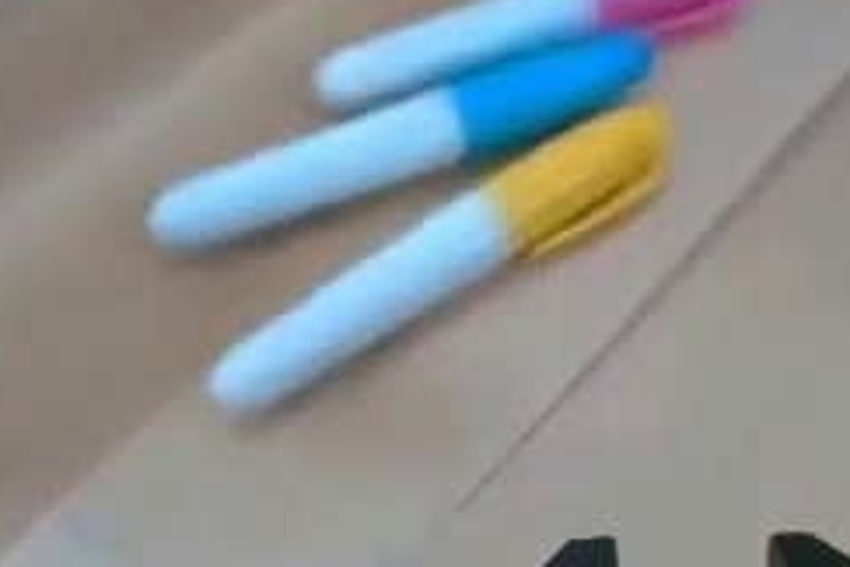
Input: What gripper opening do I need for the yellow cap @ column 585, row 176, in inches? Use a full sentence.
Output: The yellow cap @ column 585, row 176 has a width of 0.6 in.
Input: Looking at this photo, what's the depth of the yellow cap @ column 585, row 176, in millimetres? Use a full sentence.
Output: The yellow cap @ column 585, row 176 has a depth from the camera of 185 mm.
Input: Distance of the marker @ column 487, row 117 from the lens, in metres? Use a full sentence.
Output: In this image, the depth of the marker @ column 487, row 117 is roughly 0.187 m.
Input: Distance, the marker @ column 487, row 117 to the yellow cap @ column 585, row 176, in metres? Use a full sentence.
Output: The vector from the marker @ column 487, row 117 to the yellow cap @ column 585, row 176 has a length of 0.019 m.
